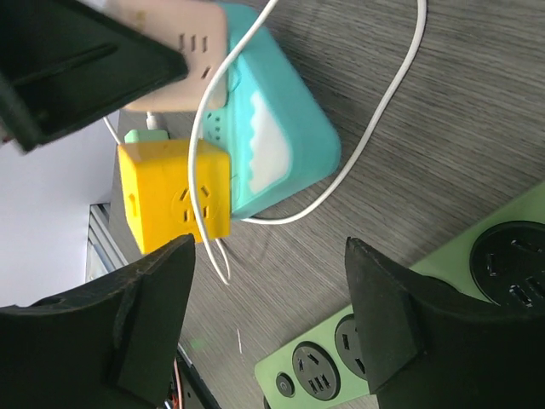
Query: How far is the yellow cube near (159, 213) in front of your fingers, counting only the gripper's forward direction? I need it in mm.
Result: 39 mm
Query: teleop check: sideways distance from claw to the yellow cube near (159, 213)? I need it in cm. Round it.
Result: 6 cm to the left
